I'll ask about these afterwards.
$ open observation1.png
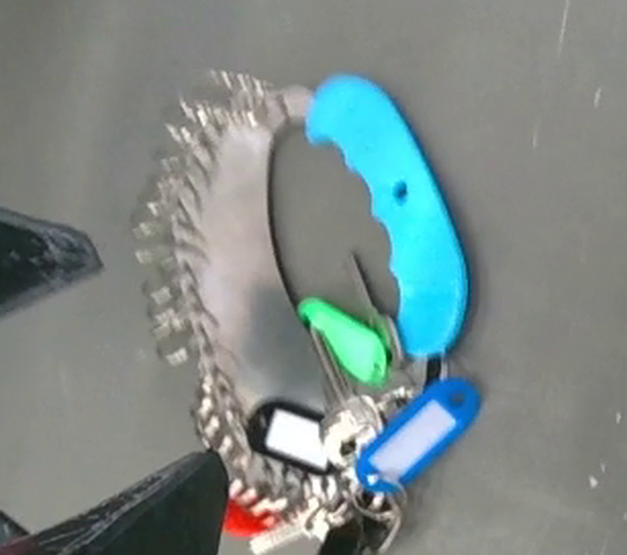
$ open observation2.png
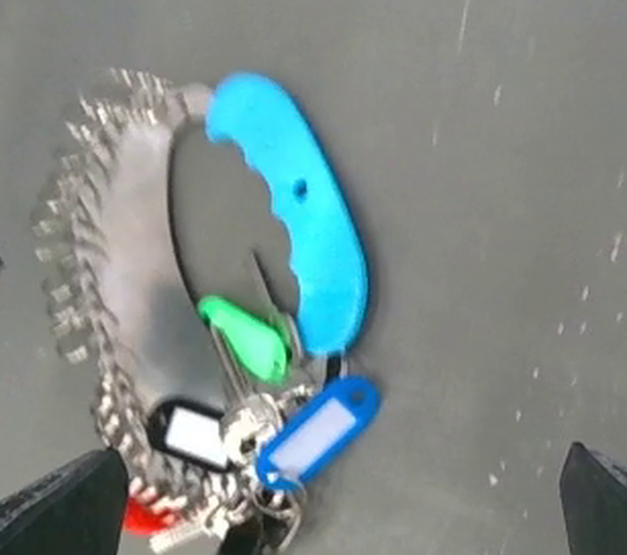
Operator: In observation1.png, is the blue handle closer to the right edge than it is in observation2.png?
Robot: yes
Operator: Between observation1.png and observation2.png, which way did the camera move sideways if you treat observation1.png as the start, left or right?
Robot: right
